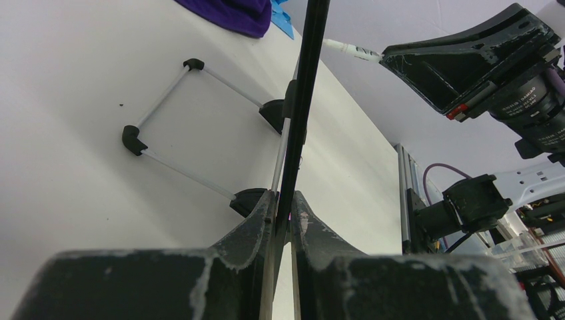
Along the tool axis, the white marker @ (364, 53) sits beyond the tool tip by 18 centimeters.
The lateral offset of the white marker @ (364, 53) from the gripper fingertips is 8 centimeters to the right.
